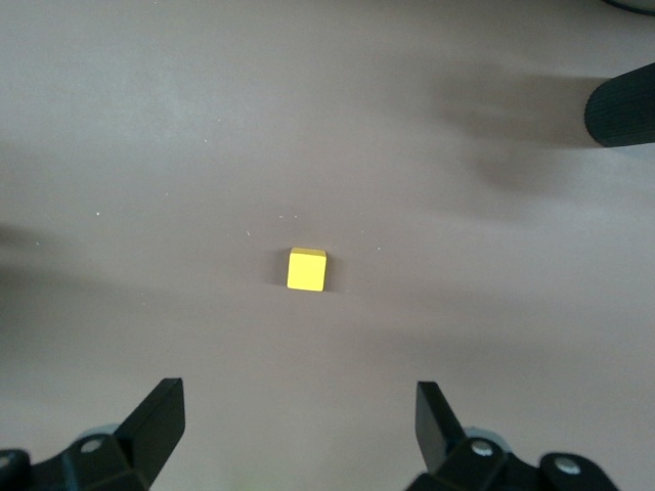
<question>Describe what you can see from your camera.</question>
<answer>A small yellow block sits near the middle of a plain, light grey surface. Two black gripper fingers with metal screws reach in from the bottom corners. A dark, rounded object pokes in from the right edge, and part of another dark-rimmed object shows in the top right corner.</answer>
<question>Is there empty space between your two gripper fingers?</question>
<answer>Yes, there is.</answer>
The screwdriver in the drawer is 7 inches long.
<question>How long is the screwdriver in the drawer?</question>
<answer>The screwdriver in the drawer is 7 inches long.</answer>
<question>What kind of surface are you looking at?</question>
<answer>A smooth, plain grey surface.</answer>
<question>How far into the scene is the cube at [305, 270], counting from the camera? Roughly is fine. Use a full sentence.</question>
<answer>In camera coordinates, the cube at [305, 270] has a depth of 548 millimeters.</answer>
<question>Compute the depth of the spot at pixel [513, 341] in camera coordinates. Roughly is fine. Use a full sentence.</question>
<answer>Judging by eye, the spot at pixel [513, 341] is 621 millimeters from the camera.</answer>
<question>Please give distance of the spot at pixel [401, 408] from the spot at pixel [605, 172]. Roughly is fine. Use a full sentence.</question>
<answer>The vector from the spot at pixel [401, 408] to the spot at pixel [605, 172] has a length of 476 millimeters.</answer>
